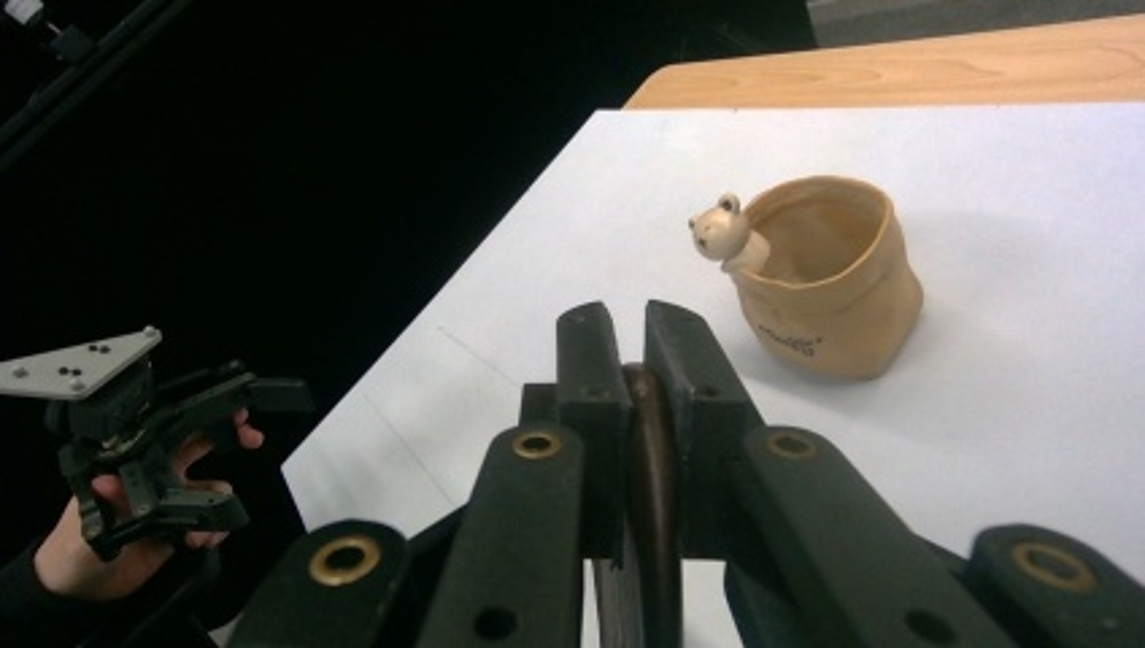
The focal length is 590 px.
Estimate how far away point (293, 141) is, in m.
1.06
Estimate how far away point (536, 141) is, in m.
1.35
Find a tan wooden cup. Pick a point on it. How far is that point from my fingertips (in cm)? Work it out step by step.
Where the fingertips would meet: at (617, 357), depth ≈ 11.2 cm
Tan wooden cup: at (833, 298), depth ≈ 24.8 cm
Ahead = object depth - fingertip depth = 24.8 - 11.2 = 13.6 cm
Right of the fingertips ≈ 10.2 cm
Down from the fingertips ≈ -1.7 cm
Total distance = √(ahead² + right² + down²) = √(13.6² + 10.2² + (-1.7)²) = 17.1 cm
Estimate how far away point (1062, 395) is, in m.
0.24
